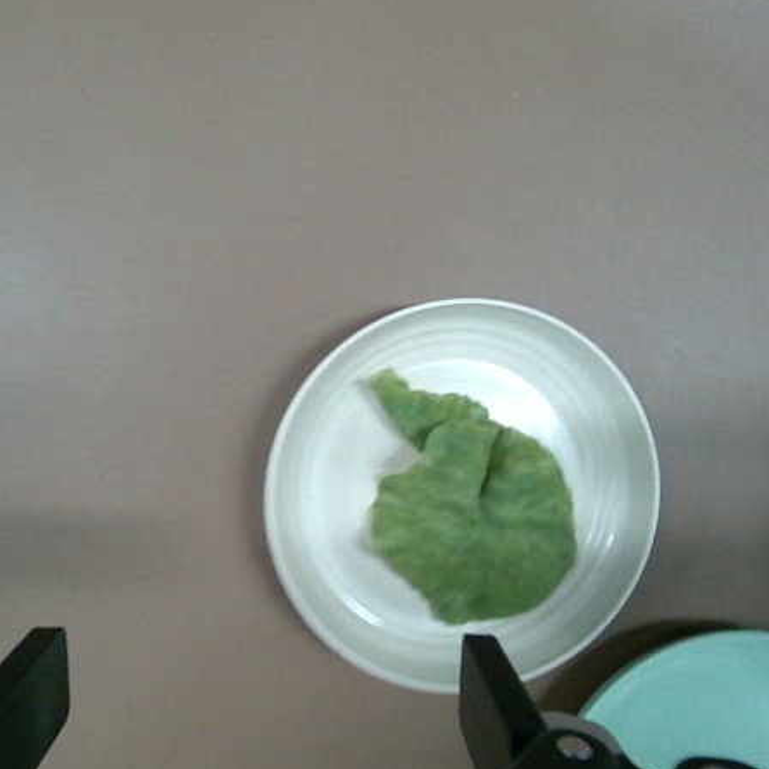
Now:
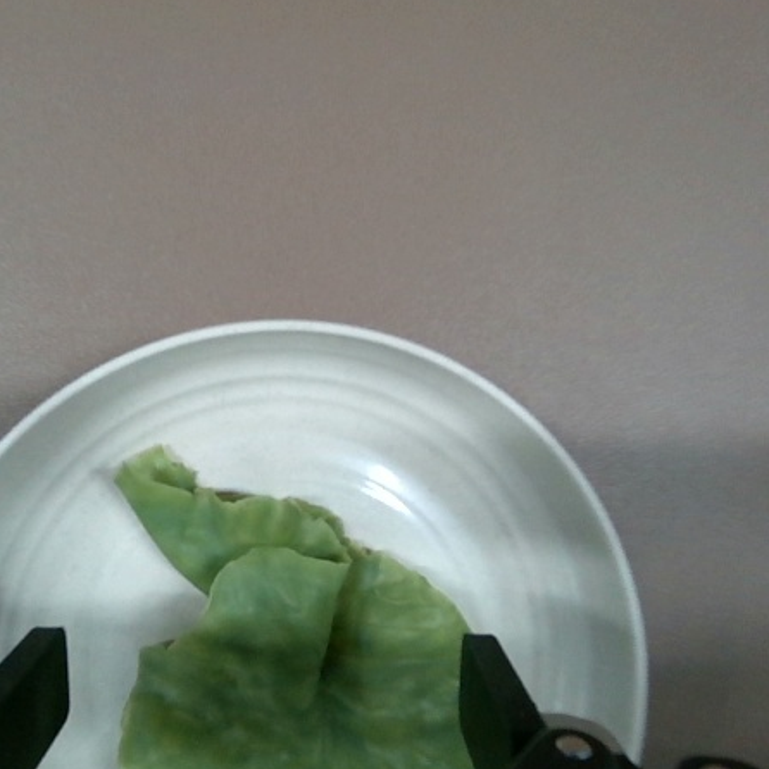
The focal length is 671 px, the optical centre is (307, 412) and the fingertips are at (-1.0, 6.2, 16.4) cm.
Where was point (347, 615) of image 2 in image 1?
[494, 460]
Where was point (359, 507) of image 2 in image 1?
[498, 402]
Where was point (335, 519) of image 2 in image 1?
[485, 409]
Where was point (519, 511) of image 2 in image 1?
[590, 405]
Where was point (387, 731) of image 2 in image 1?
[515, 523]
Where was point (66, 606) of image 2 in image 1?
[338, 454]
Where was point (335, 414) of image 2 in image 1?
[486, 350]
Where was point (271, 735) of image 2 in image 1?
[453, 523]
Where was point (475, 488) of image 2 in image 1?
[564, 392]
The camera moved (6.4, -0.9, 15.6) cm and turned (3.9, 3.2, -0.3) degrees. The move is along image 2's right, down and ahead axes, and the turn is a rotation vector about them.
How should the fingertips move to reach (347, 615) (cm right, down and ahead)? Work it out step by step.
Match in image 1: (494, 460)
Lens distortion: small
Without the rotation = (494, 460) rotated by (-3.9, -3.2, 0.3) degrees = (455, 506)
Parallax in y = 506 − 615 = -109 px
Pixels from centre = 506 − 412 = 94 px
Depth = (focal length × move down − pixels from centre × move ahead) / parallax = (671 × (-0.9) − 94 × 15.6) / (-109) = (-603.9 − 1466.4) / (-109) = -2070.3 / (-109) = 19.0 cm
Right of the camera = (x − centre x) × depth / focal length = (347 − 307) × 19.0 / 671 = 1.1 cm
Down from the camera = (y − centre y) × depth / focal length = (615 − 412) × 19.0 / 671 = 5.7 cm
Offset = (right, down, depth) − fingertips = (1.1, 5.7, 19.0) − (-1.0, 6.2, 16.4) = (2.1, -0.5, 2.6) cm
Between the fingers? no
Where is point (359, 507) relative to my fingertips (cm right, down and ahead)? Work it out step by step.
Match in image 1: (498, 402)
Lens distortion: small
Without the rotation = (498, 402) rotated by (-3.9, -3.2, 0.3) degrees = (458, 448)
Parallax in x = 458 − 359 = 99 px
Pixels from centre = 458 − 307 = 151 px
Depth = (focal length × move right − pixels from centre × move ahead) / parallax = (671 × 6.4 − 151 × 15.6) / 99 = (4294.4 − 2355.6) / 99 = 1938.8 / 99 = 19.6 cm
Right of the camera = (x − centre x) × depth / focal length = (359 − 307) × 19.6 / 671 = 1.5 cm
Down from the camera = (y − centre y) × depth / focal length = (507 − 412) × 19.6 / 671 = 2.8 cm
Offset = (right, down, depth) − fingertips = (1.5, 2.8, 19.6) − (-1.0, 6.2, 16.4) = (2.5, -3.4, 3.2) cm
Between the fingers? no
